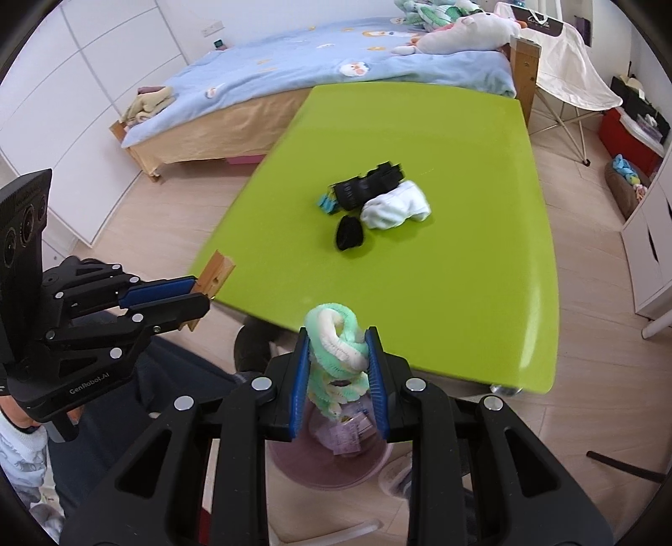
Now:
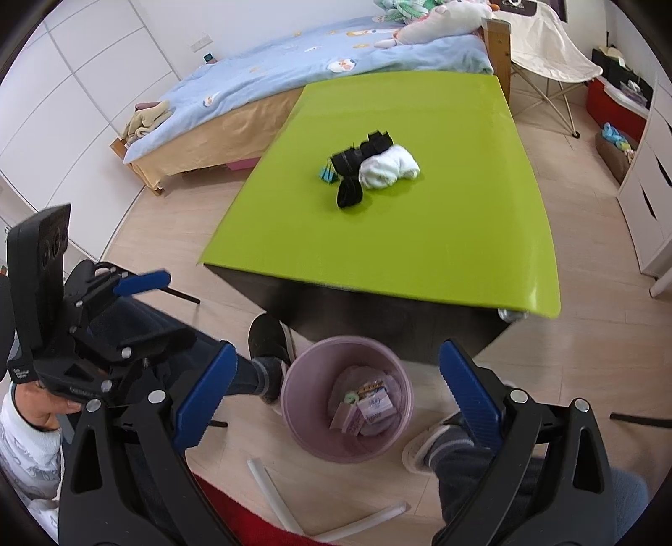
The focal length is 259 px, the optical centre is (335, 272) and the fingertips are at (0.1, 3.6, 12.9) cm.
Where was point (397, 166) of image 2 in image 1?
[406, 208]
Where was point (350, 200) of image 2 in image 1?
[350, 242]
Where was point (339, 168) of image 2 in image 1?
[341, 200]
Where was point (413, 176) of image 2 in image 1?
[422, 218]
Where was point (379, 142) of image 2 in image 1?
[388, 176]
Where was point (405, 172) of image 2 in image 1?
[414, 214]
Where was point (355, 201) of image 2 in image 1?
[356, 244]
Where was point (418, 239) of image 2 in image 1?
[420, 298]
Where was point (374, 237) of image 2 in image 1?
[372, 289]
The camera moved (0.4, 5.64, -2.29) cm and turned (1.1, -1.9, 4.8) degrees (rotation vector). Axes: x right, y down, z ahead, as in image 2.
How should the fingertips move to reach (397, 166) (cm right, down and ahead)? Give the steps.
Match in image 1: (406, 208)
Lens distortion: too large to triangulate
Depth ≈ 27.3 cm
Right of the camera ≈ 7.0 cm
Down from the camera ≈ -12.1 cm
Offset = (right, down, depth) - fingertips = (7.0, -12.1, 27.3) - (0.1, 3.6, 12.9) = (6.9, -15.7, 14.4) cm
Between the fingers? no
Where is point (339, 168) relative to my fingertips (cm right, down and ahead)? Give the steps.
Match in image 1: (341, 200)
Lens distortion: too large to triangulate
Depth ≈ 30.3 cm
Right of the camera ≈ 0.4 cm
Down from the camera ≈ -12.8 cm
Offset = (right, down, depth) - fingertips = (0.4, -12.8, 30.3) - (0.1, 3.6, 12.9) = (0.3, -16.4, 17.4) cm
Between the fingers? no
